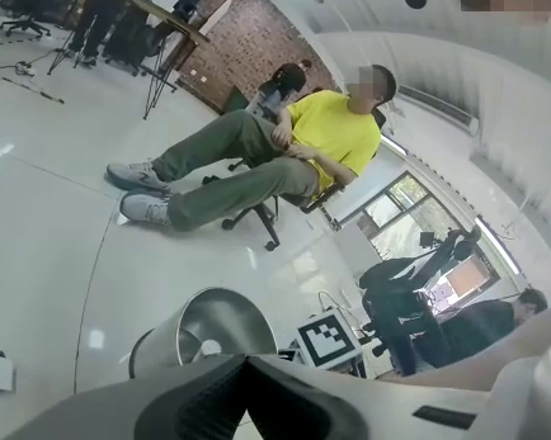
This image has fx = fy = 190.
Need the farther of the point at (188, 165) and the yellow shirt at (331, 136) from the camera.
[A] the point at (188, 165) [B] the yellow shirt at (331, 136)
B

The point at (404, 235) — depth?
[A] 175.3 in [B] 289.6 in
A

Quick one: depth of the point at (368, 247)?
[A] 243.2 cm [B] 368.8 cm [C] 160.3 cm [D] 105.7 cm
B

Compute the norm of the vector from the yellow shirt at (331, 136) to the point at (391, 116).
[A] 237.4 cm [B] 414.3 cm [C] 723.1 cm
B

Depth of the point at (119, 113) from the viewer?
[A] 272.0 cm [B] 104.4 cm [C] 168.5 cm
B

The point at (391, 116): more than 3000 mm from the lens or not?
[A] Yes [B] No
A

